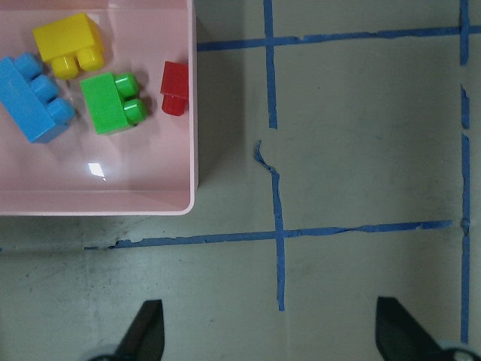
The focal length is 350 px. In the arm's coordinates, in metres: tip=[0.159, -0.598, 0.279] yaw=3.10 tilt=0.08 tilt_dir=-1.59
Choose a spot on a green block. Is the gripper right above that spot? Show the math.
Green block: pixel (114, 108)
Where the gripper would land: (253, 219)
Gap right in the image ≈ -0.155 m
Gap up in the image ≈ 0.135 m
Image right, in the arm's axes = (cos(yaw), sin(yaw)) = (cos(3.10), sin(3.10)) = (-0.999, 0.042)
Image up, in the arm's axes = (-sin(yaw), cos(yaw)) = (-0.042, -0.999)
Move = gap right · image right + gap up · image up = -0.155 · (-0.999, 0.042) + 0.135 · (-0.042, -0.999) = (0.149, -0.141) m
New position = tip + move = (0.159, -0.598) + (0.149, -0.141) = (0.308, -0.739) m
Length of the move = √(0.149² + (-0.141)²) = 0.205 m
Lined up (within 0.02 m)? 0.205 ≥ 0.02, so no
